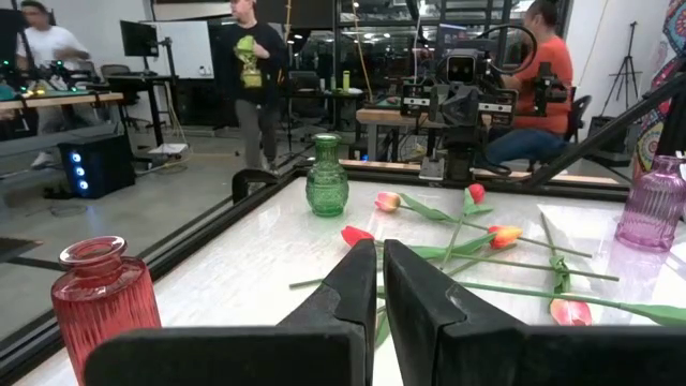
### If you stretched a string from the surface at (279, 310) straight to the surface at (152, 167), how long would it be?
about 4.15 meters

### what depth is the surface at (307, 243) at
about 0.50 meters

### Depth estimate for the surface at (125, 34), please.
about 3.43 meters

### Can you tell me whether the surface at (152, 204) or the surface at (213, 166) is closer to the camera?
the surface at (152, 204)

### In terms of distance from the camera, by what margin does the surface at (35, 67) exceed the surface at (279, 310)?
about 2.93 meters

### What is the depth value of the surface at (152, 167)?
about 3.91 meters

